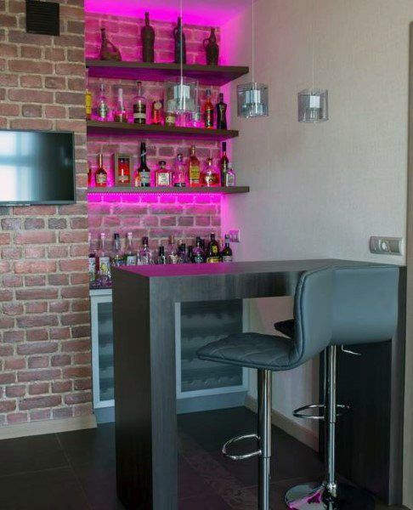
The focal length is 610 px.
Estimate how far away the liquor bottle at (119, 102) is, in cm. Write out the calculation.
Edge pixels: (120, 86), (120, 122)
True size ≈ 24.4 cm
Apparent size = 122 - 86 = 36 px
Depth = focal length * true size / apparent size = 610 * 24.4 / 36 = 413.4 cm
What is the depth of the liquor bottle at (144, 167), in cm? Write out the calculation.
Edge pixels: (143, 141), (143, 187)
True size ≈ 30.6 cm
Apparent size = 187 - 141 = 46 px
Depth = focal length * true size / apparent size = 610 * 30.6 / 46 = 405.8 cm
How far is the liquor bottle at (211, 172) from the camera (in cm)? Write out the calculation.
Edge pixels: (210, 157), (210, 187)
True size ≈ 21.3 cm
Apparent size = 187 - 157 = 30 px
Depth = focal length * true size / apparent size = 610 * 21.3 / 30 = 433.1 cm
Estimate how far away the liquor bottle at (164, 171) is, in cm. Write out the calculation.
Edge pixels: (163, 160), (163, 187)
True size ≈ 18.5 cm
Apparent size = 187 - 160 = 27 px
Depth = focal length * true size / apparent size = 610 * 18.5 / 27 = 418.0 cm
